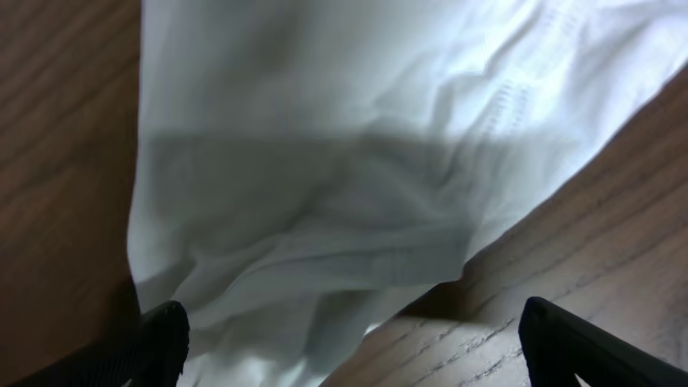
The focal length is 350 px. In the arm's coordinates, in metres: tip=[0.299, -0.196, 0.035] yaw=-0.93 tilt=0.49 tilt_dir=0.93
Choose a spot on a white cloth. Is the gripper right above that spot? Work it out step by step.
White cloth: at (367, 127)
Spot straight below the gripper: (360, 281)
Error right in the picture ≈ 0.002 m
Error up in the picture ≈ 0.060 m
Picture right, in the arm's axes = (cos(yaw), sin(yaw)) = (cos(-0.93), sin(-0.93)) = (0.598, -0.802)
Picture up, in the arm's axes = (-sin(yaw), cos(yaw)) = (0.802, 0.598)
Move = error right · picture right + error up · picture up = 0.002 · (0.598, -0.802) + 0.060 · (0.802, 0.598) = (0.049, 0.034) m
New position = tip + move = (0.299, -0.196) + (0.049, 0.034) = (0.348, -0.162) m
Distance to move = √(0.049² + 0.034²) = 0.060 m
Lined up (within 0.02 m)? 0.060 ≥ 0.02, so no
